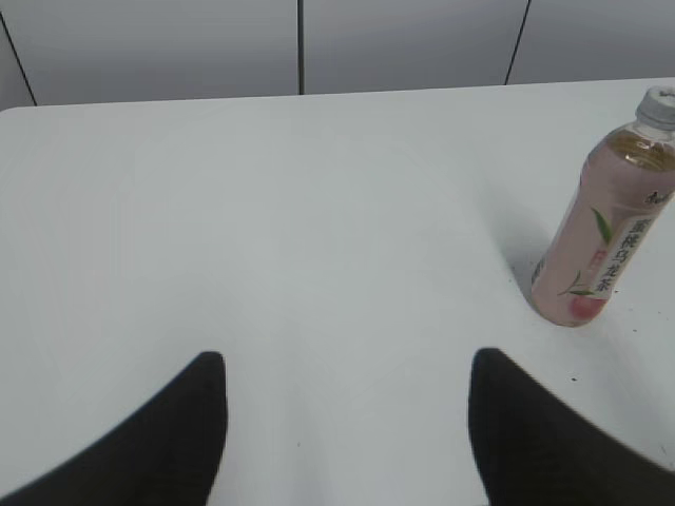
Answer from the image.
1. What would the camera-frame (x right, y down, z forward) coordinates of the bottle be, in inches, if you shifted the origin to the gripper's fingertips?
(7.8, -2.8, 9.5)
